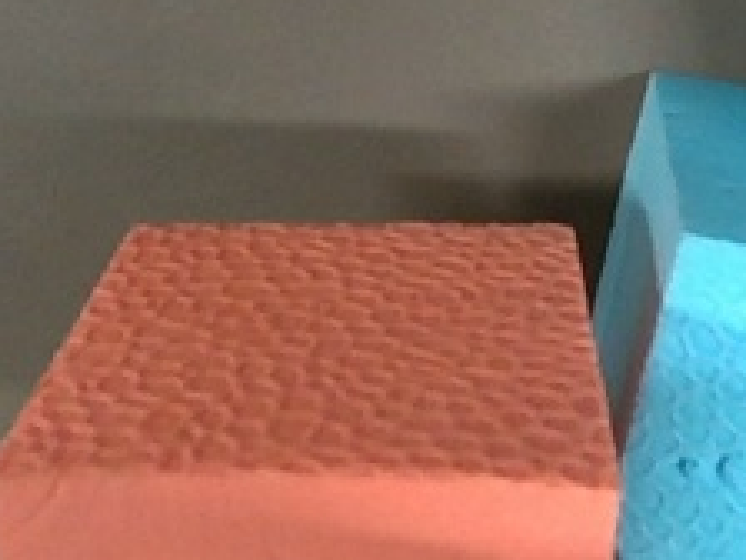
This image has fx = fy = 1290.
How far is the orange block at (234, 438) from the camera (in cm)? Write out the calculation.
Physical size ≈ 5.8 cm
Opposite edges: (8, 438), (611, 438)
Apparent size = 611 - 8 = 603 px
Depth = focal length · physical size / apparent size = 1290 · 5.8 / 603 = 12.4 cm
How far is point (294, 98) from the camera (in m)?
0.22
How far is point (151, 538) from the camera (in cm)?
12.1
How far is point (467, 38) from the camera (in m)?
0.21
